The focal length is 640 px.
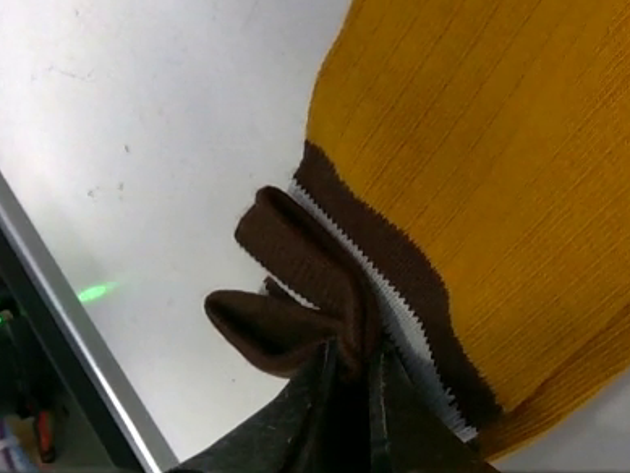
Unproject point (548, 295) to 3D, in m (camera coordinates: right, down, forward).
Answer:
(0.039, 0.010, 0.102)

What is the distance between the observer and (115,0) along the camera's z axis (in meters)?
0.205

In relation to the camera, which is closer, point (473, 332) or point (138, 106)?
point (473, 332)

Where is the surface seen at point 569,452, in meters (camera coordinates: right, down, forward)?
(0.051, 0.043, 0.121)

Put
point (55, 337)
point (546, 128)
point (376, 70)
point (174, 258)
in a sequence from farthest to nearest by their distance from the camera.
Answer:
point (55, 337)
point (174, 258)
point (376, 70)
point (546, 128)

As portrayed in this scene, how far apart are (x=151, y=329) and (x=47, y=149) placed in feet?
0.286

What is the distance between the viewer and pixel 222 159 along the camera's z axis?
0.600 ft

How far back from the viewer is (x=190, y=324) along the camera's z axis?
217mm

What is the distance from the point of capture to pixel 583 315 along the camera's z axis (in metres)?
0.099

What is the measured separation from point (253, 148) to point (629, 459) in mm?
116

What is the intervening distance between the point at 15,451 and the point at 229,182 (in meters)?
0.263

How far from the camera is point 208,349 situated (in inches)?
8.37

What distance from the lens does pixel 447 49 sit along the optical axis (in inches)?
4.30

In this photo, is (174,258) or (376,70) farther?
(174,258)

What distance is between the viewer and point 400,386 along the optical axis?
0.358ft

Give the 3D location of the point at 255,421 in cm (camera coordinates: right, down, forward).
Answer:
(-0.9, 2.8, 9.6)

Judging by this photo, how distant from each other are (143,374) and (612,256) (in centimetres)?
20.2

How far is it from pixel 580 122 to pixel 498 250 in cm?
2.6

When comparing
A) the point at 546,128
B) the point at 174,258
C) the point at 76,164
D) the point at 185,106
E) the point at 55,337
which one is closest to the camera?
the point at 546,128

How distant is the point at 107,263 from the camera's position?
25.2cm

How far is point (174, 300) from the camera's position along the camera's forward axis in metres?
0.222

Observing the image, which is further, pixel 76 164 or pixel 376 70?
pixel 76 164

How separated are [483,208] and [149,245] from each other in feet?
0.472
